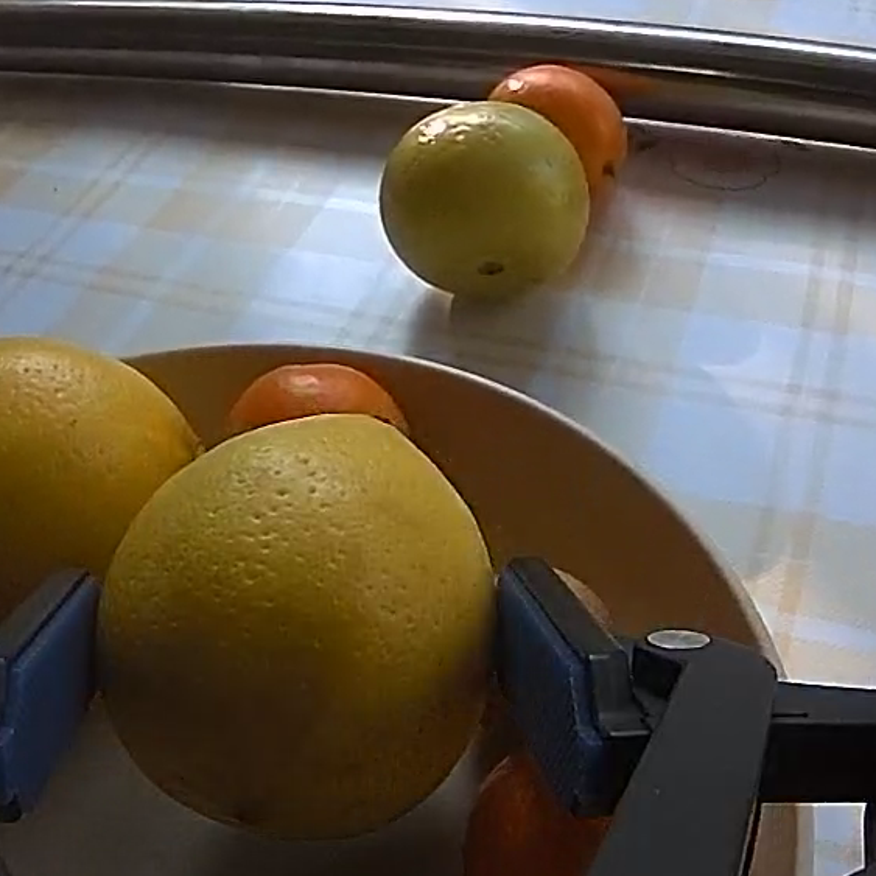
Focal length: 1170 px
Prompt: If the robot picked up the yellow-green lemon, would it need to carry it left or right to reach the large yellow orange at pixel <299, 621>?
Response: left

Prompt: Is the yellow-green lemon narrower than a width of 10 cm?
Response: yes

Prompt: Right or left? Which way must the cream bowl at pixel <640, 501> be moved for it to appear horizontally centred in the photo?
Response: left

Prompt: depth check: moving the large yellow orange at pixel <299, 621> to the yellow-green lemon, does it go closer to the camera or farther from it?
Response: farther

